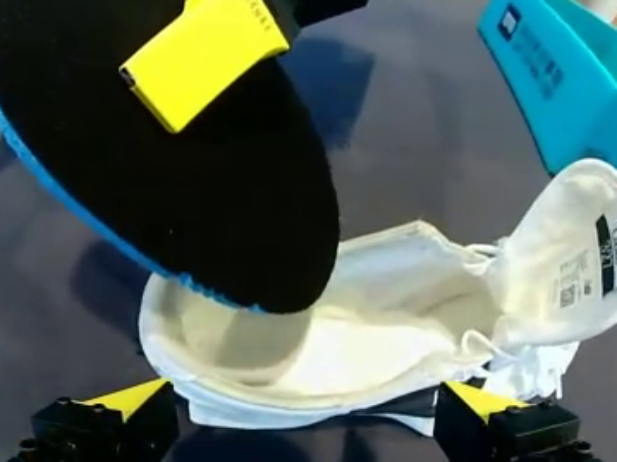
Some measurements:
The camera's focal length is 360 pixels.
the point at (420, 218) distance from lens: 294 mm
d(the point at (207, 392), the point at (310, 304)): 61 mm
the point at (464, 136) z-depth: 359 mm
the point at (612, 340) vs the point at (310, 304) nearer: the point at (310, 304)
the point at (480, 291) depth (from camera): 166 mm
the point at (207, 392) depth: 132 mm
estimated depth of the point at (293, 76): 377 mm
